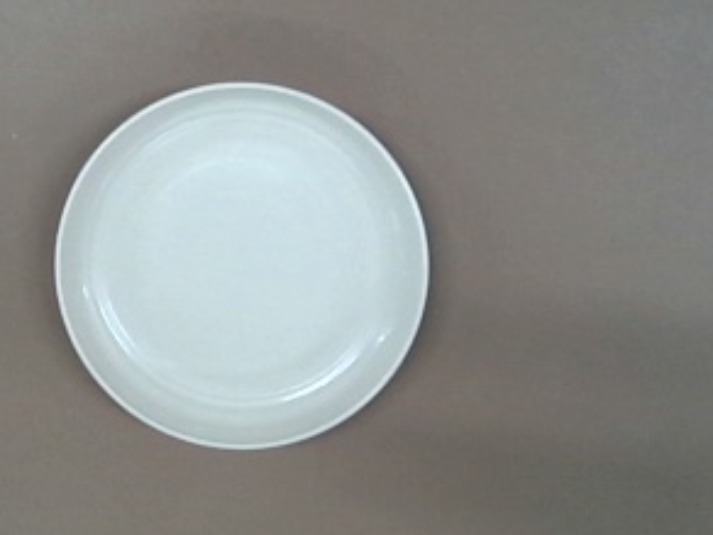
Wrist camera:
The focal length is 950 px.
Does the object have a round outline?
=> Yes, it's round.
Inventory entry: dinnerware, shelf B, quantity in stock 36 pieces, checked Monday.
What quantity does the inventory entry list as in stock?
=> 36 pieces
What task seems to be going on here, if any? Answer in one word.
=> Unclear
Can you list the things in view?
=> A pale plate on a brownish-grey surface
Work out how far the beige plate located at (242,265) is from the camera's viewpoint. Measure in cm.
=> approximately 51.6 centimetres
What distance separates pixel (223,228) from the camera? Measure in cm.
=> approximately 51.1 centimetres
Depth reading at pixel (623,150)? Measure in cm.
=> approximately 52.4 centimetres
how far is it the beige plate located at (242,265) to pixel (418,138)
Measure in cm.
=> approximately 11.7 centimetres
